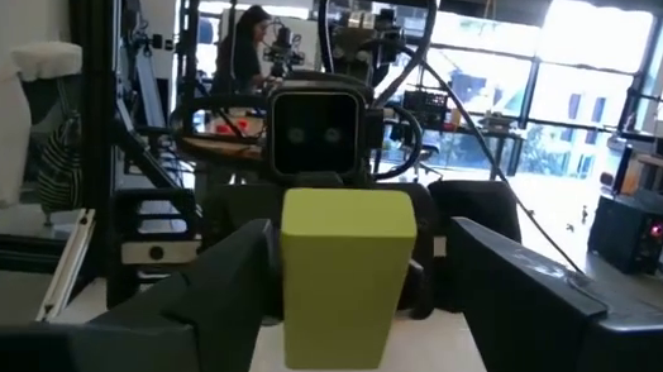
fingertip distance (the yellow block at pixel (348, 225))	20 mm
